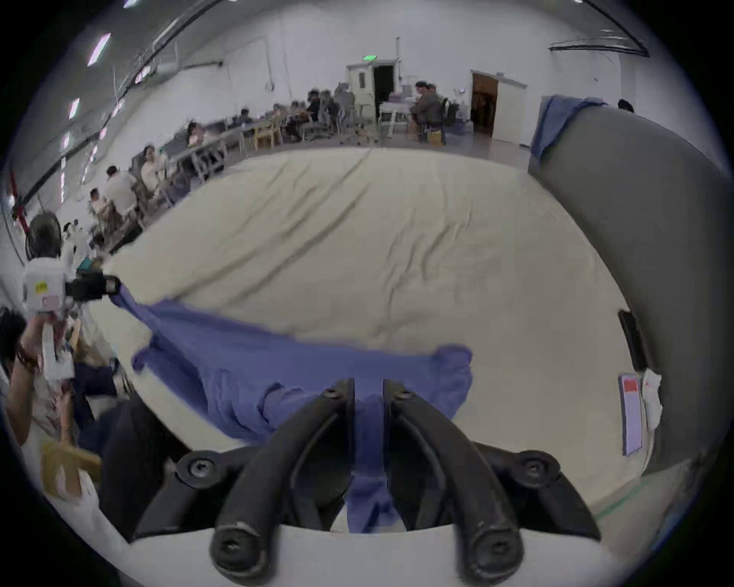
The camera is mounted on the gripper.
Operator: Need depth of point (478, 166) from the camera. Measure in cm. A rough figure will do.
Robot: 87
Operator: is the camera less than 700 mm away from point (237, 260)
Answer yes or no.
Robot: yes
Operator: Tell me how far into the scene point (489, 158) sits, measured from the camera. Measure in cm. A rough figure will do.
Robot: 302
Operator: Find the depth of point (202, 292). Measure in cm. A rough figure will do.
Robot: 39
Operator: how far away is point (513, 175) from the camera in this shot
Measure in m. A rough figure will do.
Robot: 0.83
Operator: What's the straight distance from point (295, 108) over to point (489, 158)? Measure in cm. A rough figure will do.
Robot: 457
